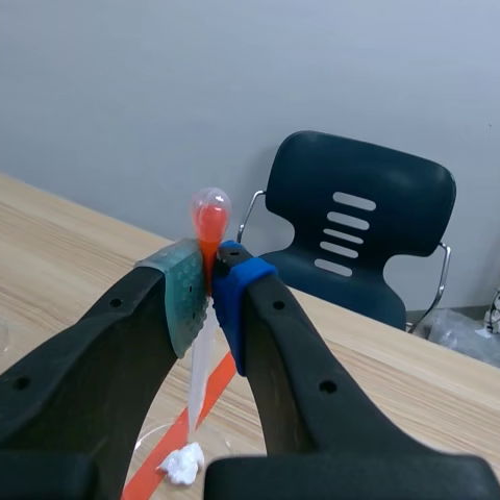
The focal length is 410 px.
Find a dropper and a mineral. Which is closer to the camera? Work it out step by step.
Dropper: pixel (201, 365), depth ~ 14.8 cm
Mineral: pixel (181, 463), depth ~ 30.9 cm
Comparison: 14.8 < 30.9
Answer: dropper
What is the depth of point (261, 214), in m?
1.260
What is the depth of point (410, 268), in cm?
160.6
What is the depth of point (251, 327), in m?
0.094
